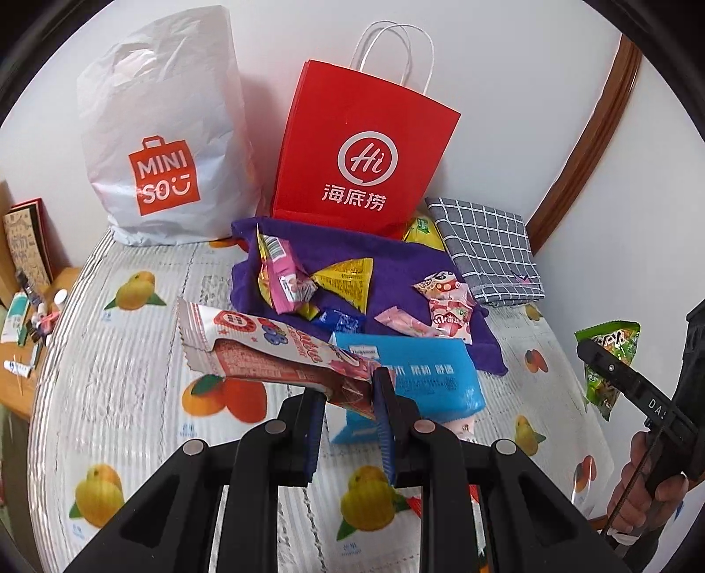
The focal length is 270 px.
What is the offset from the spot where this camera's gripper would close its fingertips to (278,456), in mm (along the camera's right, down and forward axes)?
(-19, 8, -64)

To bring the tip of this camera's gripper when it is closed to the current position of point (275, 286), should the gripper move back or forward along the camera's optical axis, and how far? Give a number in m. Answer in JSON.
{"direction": "forward", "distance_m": 0.117}

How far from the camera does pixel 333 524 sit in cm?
17.2

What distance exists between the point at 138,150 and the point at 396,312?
382 millimetres

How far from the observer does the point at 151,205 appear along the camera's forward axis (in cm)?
26.0

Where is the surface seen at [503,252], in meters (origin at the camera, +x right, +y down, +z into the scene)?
(0.363, -0.125, 0.545)

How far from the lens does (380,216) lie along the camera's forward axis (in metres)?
0.41

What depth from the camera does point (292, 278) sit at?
0.26m

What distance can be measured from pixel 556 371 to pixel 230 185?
0.64 metres

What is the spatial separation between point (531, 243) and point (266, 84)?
2.515ft

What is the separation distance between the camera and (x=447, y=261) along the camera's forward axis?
1.484 ft

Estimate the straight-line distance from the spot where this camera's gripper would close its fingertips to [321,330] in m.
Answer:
0.16

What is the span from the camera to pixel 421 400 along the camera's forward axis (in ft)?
0.72

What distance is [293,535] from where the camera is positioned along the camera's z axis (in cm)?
15.7

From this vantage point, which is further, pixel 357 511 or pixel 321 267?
pixel 321 267

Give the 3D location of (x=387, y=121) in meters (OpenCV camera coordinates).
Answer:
(0.052, -0.240, 0.291)

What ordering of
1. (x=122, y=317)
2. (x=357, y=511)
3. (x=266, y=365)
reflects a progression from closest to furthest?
(x=266, y=365) < (x=357, y=511) < (x=122, y=317)

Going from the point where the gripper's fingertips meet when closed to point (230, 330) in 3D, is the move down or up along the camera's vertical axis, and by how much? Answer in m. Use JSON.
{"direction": "up", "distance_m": 0.027}

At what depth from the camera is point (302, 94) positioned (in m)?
0.24

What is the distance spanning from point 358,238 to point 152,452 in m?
0.39

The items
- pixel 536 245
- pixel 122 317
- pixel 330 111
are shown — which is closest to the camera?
pixel 122 317

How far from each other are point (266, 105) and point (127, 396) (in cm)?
42.9

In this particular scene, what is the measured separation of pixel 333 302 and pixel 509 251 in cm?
47.4

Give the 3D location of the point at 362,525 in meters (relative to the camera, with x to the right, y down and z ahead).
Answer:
(0.013, 0.188, 0.176)

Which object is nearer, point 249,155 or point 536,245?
point 249,155

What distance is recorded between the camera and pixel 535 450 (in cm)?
27.1

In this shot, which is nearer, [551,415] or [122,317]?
[122,317]
